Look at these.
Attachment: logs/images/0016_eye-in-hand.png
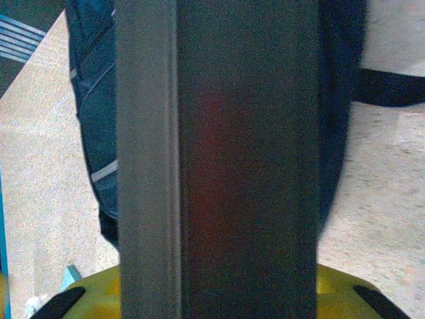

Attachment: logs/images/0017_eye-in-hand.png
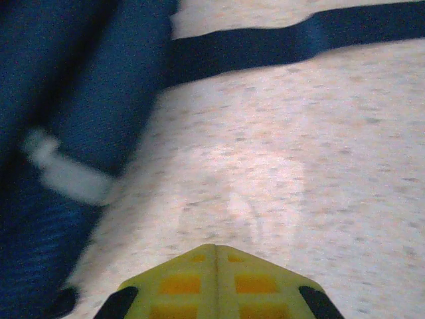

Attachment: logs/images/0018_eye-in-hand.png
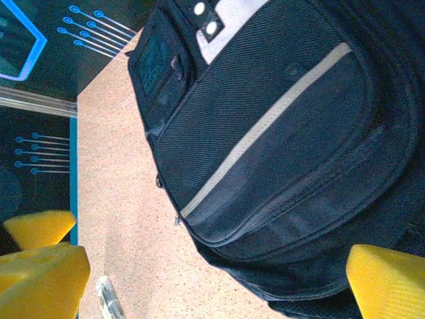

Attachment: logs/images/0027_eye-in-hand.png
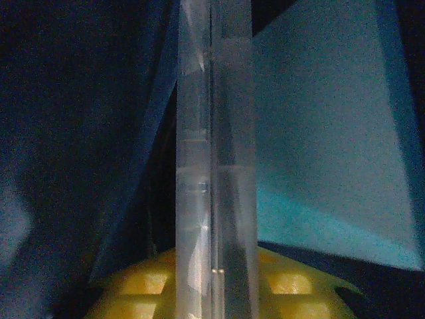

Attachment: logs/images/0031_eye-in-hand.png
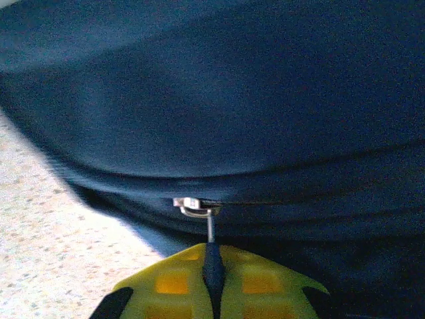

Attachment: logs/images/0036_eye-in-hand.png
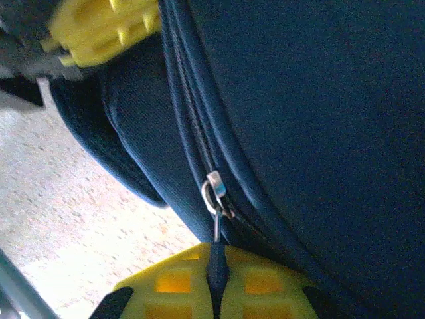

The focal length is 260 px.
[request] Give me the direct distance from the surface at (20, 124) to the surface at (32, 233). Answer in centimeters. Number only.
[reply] 10.6
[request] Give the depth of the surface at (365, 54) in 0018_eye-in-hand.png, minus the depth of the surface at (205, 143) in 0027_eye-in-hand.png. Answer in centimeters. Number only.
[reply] 12.7
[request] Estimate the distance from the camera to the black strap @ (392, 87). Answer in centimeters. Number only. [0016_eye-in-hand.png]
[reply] 18.1
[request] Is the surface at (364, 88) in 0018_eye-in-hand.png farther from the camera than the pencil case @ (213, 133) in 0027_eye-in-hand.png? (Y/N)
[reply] Y
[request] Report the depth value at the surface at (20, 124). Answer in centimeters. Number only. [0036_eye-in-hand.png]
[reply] 23.4
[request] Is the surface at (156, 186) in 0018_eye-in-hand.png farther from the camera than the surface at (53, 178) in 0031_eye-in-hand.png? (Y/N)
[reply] Y
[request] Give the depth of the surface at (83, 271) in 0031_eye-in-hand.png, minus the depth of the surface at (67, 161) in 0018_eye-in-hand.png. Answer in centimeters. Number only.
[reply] -64.8
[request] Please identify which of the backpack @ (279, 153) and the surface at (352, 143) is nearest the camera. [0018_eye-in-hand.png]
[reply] surface at (352, 143)
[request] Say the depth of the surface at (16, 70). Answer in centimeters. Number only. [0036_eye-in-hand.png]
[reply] 6.5
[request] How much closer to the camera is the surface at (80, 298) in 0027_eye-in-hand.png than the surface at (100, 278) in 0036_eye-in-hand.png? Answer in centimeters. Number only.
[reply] 15.9
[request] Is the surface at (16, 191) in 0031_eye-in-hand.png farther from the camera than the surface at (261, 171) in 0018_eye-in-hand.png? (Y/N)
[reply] N
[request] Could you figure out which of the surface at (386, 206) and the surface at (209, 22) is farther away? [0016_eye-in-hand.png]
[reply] surface at (386, 206)
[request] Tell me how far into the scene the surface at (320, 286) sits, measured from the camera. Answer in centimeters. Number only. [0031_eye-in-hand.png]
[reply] 6.3
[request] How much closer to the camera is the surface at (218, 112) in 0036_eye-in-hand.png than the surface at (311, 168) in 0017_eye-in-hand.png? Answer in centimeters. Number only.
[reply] 8.3
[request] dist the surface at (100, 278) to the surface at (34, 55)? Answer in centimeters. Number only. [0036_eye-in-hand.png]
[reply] 20.5
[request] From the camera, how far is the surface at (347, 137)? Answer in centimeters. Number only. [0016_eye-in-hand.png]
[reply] 19.8
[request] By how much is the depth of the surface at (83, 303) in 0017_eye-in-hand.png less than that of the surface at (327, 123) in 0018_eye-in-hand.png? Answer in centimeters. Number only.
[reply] 5.2
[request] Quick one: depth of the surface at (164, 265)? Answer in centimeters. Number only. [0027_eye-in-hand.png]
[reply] 7.4
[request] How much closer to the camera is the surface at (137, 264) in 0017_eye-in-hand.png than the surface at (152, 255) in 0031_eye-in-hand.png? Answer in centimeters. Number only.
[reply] 3.0
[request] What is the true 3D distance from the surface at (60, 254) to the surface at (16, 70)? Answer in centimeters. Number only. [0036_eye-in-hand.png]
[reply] 22.4
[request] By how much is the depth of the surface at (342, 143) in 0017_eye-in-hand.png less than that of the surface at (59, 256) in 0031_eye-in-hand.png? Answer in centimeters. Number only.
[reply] 3.0
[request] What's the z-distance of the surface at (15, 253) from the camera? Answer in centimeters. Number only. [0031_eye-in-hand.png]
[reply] 19.1
